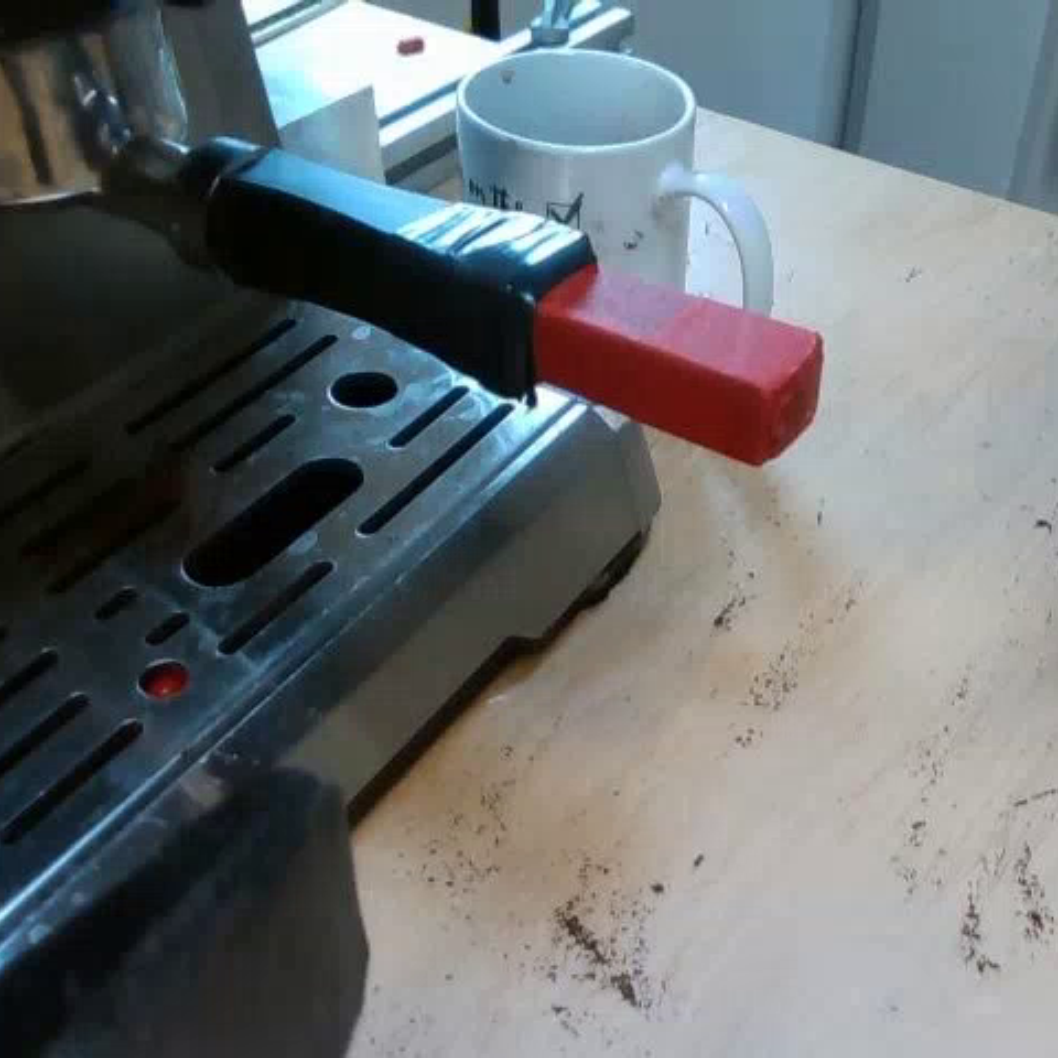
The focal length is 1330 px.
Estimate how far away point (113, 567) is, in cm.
32.8
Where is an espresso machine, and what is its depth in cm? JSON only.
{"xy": [292, 486], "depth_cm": 35.9}
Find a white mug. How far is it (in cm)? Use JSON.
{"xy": [587, 164], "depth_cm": 43.0}
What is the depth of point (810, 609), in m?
0.415
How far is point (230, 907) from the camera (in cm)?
9.3
